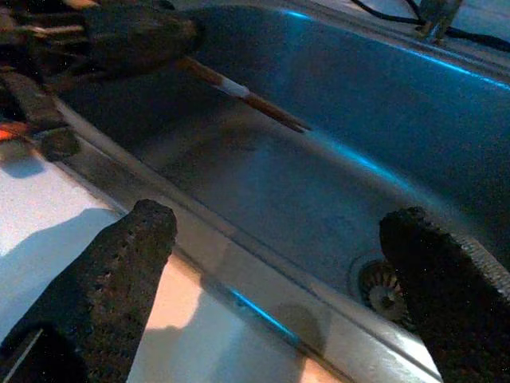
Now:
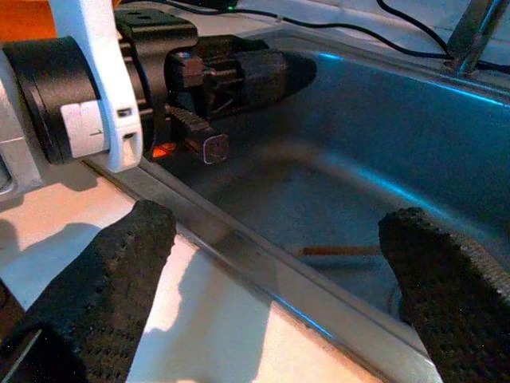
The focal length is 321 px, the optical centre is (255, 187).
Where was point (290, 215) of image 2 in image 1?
[252, 185]
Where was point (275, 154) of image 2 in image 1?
[238, 121]
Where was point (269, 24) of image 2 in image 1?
out of view
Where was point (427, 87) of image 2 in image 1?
[397, 52]
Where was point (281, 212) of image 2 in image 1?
[243, 182]
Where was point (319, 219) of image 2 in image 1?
[282, 189]
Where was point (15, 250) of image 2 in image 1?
out of view
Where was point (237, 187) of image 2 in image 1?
[196, 155]
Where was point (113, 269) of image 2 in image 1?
on the gripper
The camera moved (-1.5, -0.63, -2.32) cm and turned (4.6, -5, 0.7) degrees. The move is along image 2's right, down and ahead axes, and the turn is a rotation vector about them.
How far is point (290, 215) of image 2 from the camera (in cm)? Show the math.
In image 1: (252, 185)
Lens distortion: small
Without the rotation = (252, 185) rotated by (-4.6, 5, -0.7) degrees = (280, 211)
Parallax in x = 280 − 290 = -10 px
Pixels from centre = 280 − 255 = 25 px
Depth = (focal length × move right − pixels from centre × move ahead) ÷ parallax = (321 × (-1.5) − 25 × (-2.32)) ÷ (-10) = (-481.5 − (-58)) ÷ (-10) = -423.5 ÷ (-10) = 42.4 cm
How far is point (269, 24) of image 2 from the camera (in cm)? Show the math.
In image 1: out of view, so can't triangulate
Depth by eye ≈ 52.0 cm
